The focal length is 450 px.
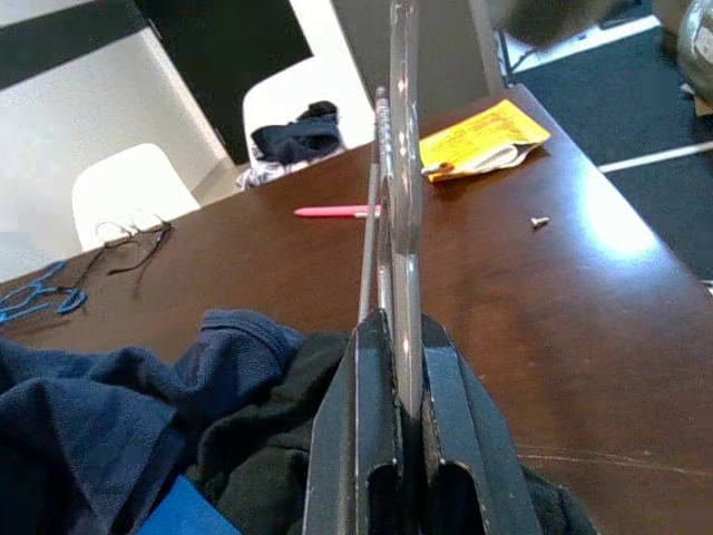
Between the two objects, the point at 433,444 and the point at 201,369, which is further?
the point at 201,369

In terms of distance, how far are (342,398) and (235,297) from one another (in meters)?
0.413

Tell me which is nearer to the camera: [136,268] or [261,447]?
[261,447]

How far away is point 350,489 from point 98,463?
17.4 cm

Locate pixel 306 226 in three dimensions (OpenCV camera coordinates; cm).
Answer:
(-6.1, -4.2, 53.1)

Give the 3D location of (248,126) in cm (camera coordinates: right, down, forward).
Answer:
(-28.4, -35.2, 114.2)

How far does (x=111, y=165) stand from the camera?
3.155 feet

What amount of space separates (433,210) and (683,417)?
28.0 centimetres

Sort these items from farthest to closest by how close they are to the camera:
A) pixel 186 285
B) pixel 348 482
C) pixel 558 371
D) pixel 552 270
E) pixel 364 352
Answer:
pixel 186 285 > pixel 552 270 > pixel 558 371 > pixel 364 352 > pixel 348 482

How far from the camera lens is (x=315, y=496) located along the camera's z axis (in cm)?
6.2

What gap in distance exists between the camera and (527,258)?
337mm

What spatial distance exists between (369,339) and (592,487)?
0.180 meters

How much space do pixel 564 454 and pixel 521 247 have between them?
172mm

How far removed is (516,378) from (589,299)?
0.250 feet

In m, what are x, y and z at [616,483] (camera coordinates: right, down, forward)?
(0.119, 0.102, 0.199)

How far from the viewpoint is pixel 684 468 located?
0.632 feet

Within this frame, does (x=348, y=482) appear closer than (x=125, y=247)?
Yes

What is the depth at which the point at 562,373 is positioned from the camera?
25.1 cm

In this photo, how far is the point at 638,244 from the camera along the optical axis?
0.995 feet

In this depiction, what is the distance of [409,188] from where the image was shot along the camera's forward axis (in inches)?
3.19

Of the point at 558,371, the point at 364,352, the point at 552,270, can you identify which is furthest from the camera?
the point at 552,270

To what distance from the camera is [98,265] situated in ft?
2.511

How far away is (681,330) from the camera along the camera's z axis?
0.793 ft
